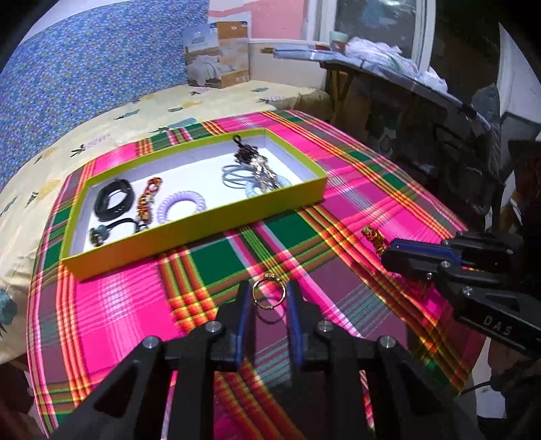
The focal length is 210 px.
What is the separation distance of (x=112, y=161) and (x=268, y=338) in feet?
1.269

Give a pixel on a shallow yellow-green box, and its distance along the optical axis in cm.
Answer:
(203, 230), 17.3 cm

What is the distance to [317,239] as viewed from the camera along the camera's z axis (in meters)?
0.190

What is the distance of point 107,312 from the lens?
0.124 metres

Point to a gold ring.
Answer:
[269,293]

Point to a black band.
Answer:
[113, 201]

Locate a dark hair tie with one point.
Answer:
(101,234)

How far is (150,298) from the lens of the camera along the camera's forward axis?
139mm

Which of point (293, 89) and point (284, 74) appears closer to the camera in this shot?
point (293, 89)

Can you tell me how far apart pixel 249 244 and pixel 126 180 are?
0.607 ft

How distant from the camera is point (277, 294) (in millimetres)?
152

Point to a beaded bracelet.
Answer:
(147,200)

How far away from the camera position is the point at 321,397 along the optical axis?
0.099 meters

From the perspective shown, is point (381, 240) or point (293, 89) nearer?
point (381, 240)

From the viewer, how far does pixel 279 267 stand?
168 mm

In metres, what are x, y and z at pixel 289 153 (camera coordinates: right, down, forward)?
(0.028, -0.103, 0.257)

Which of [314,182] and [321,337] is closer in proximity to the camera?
[321,337]

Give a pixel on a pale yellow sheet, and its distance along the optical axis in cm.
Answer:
(142,112), 80.7 cm

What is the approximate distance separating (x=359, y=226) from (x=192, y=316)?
0.178 metres

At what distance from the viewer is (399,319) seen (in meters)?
0.133

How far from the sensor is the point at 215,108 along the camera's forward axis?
73.2 cm

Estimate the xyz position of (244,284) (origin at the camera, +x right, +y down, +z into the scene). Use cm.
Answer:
(-1.3, 3.0, 11.6)

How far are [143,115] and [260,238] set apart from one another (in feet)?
3.257
